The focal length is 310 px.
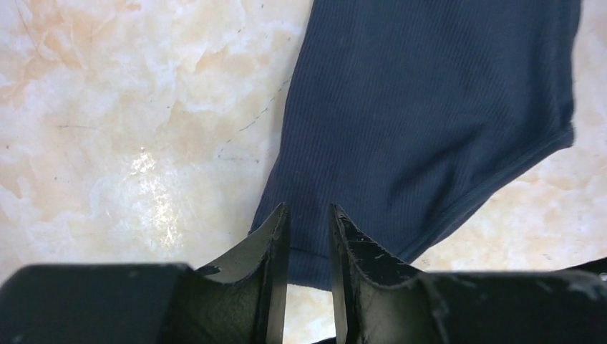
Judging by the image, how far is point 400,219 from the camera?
18.3 cm

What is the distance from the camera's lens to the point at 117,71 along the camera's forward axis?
166 mm

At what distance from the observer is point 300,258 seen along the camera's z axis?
0.598 ft

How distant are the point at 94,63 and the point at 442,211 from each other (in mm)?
212

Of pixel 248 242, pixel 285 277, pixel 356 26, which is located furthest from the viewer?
pixel 356 26

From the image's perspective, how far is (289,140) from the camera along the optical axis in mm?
173

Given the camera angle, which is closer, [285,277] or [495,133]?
[285,277]

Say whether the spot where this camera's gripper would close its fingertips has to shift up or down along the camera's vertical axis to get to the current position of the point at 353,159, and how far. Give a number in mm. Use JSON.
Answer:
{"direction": "up", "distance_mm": 26}

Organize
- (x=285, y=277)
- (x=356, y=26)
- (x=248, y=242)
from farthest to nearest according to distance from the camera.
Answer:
1. (x=356, y=26)
2. (x=285, y=277)
3. (x=248, y=242)

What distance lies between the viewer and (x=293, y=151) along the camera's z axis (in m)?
0.174

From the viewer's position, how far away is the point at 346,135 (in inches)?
6.90

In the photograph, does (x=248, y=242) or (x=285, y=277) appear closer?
(x=248, y=242)

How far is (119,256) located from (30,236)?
0.049 metres

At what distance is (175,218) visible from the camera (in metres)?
0.177

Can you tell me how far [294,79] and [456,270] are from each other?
6.06 inches

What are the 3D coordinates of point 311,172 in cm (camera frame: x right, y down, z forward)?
(0.2, 0.0, 17.6)

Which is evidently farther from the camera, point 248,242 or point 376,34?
point 376,34

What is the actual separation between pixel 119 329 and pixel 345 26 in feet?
0.558

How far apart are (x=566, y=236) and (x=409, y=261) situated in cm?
10.6

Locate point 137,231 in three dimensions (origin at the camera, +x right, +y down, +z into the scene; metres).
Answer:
(-0.099, 0.034, 0.177)

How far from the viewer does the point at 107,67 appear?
16.5 centimetres

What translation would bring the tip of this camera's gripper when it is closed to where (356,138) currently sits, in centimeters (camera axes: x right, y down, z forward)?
(2.7, -3.8, 2.7)

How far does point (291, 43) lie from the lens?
171 mm

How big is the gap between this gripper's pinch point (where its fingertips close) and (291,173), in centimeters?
3.3

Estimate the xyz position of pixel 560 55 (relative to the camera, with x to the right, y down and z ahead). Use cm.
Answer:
(14.7, -6.8, 17.8)

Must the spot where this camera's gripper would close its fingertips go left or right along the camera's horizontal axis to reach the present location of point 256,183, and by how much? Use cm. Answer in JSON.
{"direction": "left", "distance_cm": 3.0}

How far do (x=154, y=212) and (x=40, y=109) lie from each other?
0.267ft
